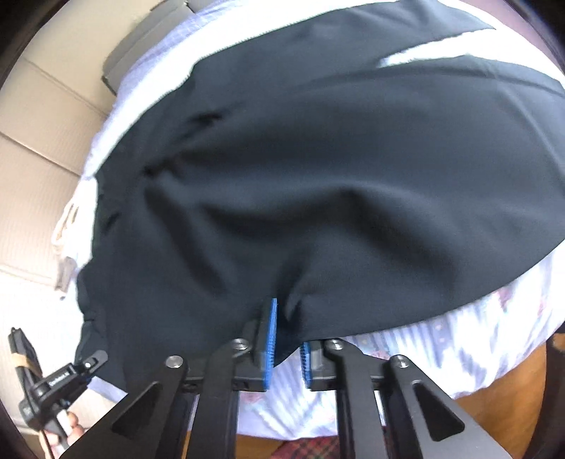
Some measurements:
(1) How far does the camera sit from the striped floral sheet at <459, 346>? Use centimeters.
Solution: About 8.5 centimeters.
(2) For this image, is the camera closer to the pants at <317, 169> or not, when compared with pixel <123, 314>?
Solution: yes
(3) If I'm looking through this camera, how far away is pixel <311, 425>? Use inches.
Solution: About 4.2 inches.
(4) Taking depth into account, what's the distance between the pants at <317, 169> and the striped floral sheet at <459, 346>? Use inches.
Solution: I'd say 5.6 inches.
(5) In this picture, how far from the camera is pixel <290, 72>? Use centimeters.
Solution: Its depth is about 16.1 centimeters.
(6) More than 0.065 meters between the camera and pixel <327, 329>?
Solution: yes
